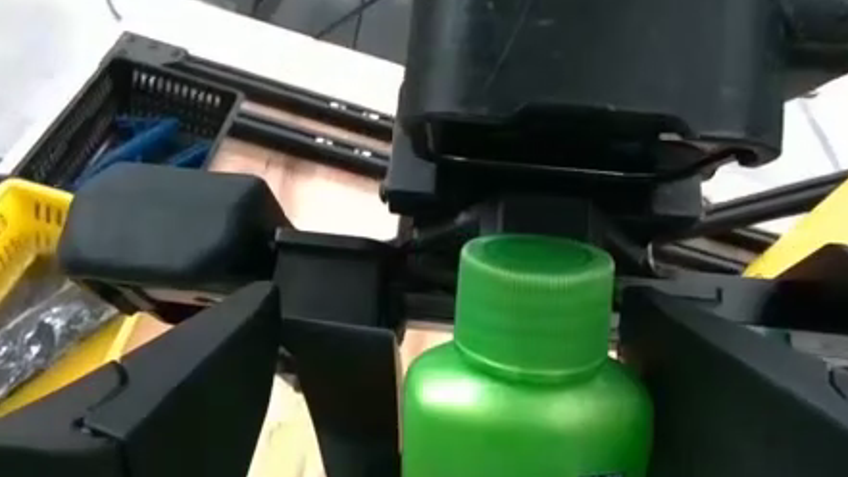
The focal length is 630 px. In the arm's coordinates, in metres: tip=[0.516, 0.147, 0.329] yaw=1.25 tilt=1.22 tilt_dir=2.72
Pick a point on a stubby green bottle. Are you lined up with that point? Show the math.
Stubby green bottle: pixel (527, 429)
Spot straight below the gripper: (453, 323)
Offset right in the image ≈ 0.004 m
Offset up in the image ≈ -0.026 m
Image right, in the arm's axes = (cos(yaw), sin(yaw)) = (cos(1.25), sin(1.25)) = (0.315, 0.949)
Image up, in the arm's axes = (-sin(yaw), cos(yaw)) = (-0.949, 0.315)
Move = offset right × image right + offset up × image up = 0.004 × (0.315, 0.949) + (-0.026) × (-0.949, 0.315) = (0.026, -0.004) m
Target = tip + move = (0.516, 0.147) + (0.026, -0.004) = (0.542, 0.143) m
Distance to move = √(0.026² + (-0.004)²) = 0.026 m
Lined up (within 0.02 m)? 0.026 ≥ 0.02, so no
